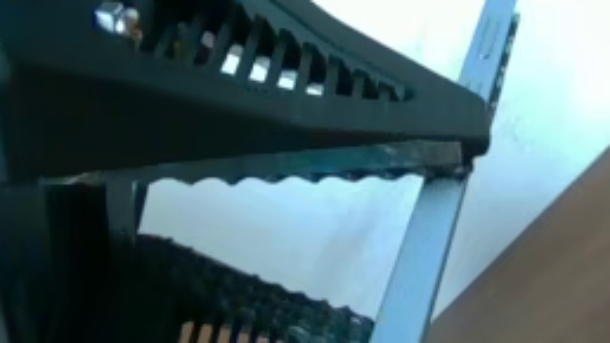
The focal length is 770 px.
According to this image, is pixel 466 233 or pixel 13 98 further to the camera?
pixel 466 233

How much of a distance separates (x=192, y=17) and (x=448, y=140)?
4.8 centimetres

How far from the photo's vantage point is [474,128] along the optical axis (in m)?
0.132

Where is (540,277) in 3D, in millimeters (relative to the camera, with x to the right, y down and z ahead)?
(200, 90, 628)

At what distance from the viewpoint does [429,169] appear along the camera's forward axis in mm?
132

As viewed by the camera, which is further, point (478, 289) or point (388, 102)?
point (478, 289)

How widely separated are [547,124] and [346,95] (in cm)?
48.2

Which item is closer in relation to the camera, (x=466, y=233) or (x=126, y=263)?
(x=126, y=263)

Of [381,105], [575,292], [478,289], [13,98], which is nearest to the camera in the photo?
[13,98]

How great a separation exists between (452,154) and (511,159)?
1.652 ft

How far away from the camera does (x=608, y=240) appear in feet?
1.744

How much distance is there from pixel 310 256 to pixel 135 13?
681mm

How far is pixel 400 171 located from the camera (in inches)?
5.06

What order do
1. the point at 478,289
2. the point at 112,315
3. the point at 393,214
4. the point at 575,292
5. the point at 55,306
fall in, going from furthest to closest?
the point at 478,289 → the point at 393,214 → the point at 575,292 → the point at 112,315 → the point at 55,306

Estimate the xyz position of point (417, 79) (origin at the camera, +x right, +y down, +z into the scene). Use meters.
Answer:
(0.021, -0.017, 0.138)

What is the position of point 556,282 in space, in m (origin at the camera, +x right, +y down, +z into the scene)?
(0.202, 0.089, 0.590)

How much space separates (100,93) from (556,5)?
458 mm

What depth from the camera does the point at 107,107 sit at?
10.5cm

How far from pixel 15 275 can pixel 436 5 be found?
449 mm

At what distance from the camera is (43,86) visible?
0.101 meters

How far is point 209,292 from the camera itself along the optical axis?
196 millimetres

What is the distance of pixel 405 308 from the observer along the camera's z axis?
0.395ft

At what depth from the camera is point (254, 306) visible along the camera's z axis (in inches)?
7.64
